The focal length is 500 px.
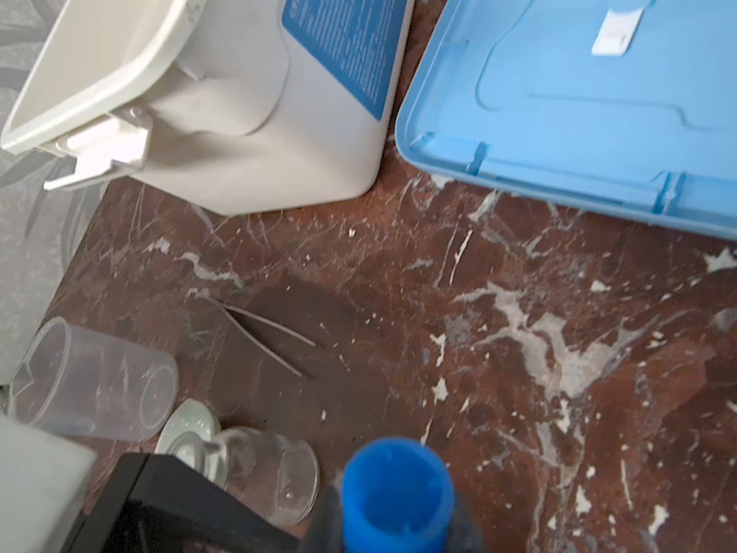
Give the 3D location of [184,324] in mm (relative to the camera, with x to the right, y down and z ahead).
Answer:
(-161, 37, 456)

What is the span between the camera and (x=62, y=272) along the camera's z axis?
73.6 cm

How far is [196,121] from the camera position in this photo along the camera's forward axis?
27.2cm

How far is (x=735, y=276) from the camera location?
20.4cm

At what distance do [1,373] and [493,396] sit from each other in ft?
2.373

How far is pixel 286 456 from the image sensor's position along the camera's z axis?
303 mm

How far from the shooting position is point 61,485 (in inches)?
3.72

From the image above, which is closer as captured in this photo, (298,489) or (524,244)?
(524,244)

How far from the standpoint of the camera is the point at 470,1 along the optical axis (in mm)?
340

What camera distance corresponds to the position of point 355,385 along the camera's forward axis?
0.314 m

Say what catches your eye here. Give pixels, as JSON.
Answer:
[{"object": "long blue-capped clear tube", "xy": [396, 514]}]

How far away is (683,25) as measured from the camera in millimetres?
240

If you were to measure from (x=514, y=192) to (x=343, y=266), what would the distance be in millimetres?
131

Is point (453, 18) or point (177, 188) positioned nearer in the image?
point (453, 18)

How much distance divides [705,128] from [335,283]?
0.230 metres

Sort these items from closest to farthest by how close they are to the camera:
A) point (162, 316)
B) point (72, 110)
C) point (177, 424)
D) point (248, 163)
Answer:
point (72, 110) → point (248, 163) → point (177, 424) → point (162, 316)

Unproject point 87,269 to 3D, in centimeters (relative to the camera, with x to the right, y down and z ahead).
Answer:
(-34.4, -1.1, 63.4)

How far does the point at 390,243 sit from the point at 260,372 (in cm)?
12.9
